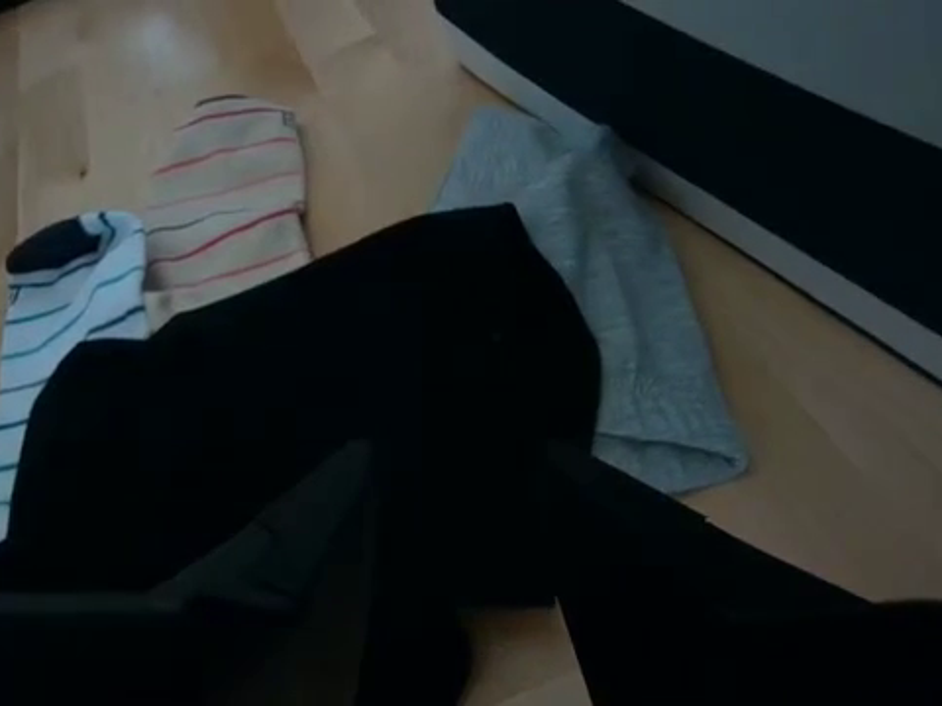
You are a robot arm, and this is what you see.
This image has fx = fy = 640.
How far apart sideways are the gripper tips and the black cloth located at column 332, row 373, and in what direction?
a) 2.9 cm to the right b) 2.9 cm to the left
Answer: b) 2.9 cm to the left
What forward advance puts the fingertips level with the black cloth located at column 332, row 373?
a) 8.0 cm b) 17.1 cm
Answer: a) 8.0 cm
